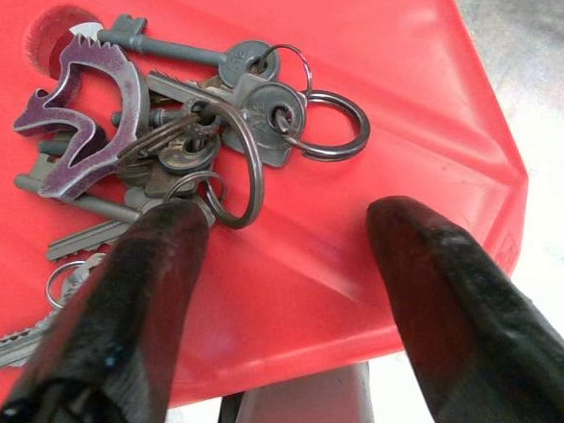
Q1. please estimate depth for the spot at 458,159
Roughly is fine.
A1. Depth: 0.11 m.

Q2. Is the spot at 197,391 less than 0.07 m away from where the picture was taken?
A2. no

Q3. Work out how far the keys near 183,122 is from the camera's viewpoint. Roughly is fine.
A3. 0.10 m, roughly.

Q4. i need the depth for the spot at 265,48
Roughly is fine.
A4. That's 0.11 m.

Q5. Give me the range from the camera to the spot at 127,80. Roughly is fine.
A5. Roughly 0.11 m from the viewpoint.

